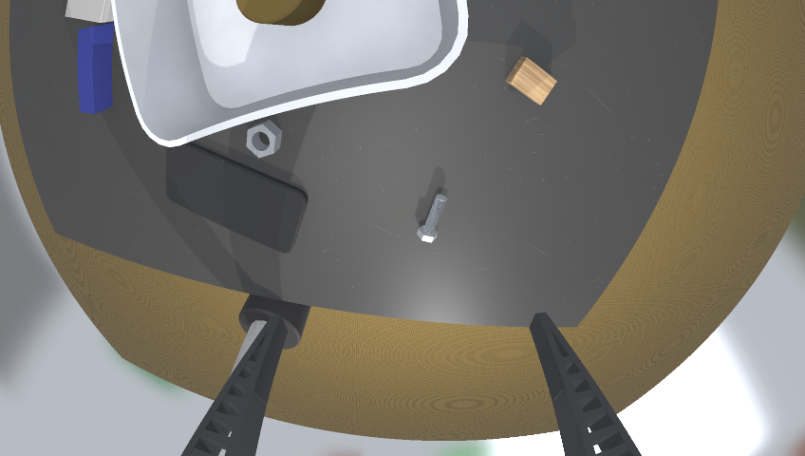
Is point column 360, row 210 at a distance of less than 0.1 m from the tips of the gripper fingers?
A. Yes
B. No
B. No
Identify whether the block at column 531, row 80 is left or right of the gripper in the image.
A. left
B. right
B. right
The bolt at column 432, row 219 right of the gripper?
A. No
B. Yes
B. Yes
Quick one: lateral offset from the jaws to the nut at column 256, row 141?
A. 0.122 m right
B. 0.122 m left
B. 0.122 m left
How far apart sideways are the gripper tips and the phone at column 234, row 196, and in what direction?
A. 0.158 m left
B. 0.158 m right
A. 0.158 m left
remaining TCP advance to the phone at column 234, row 196?
A. 0.619 m
B. 0.151 m
C. 0.305 m
B. 0.151 m
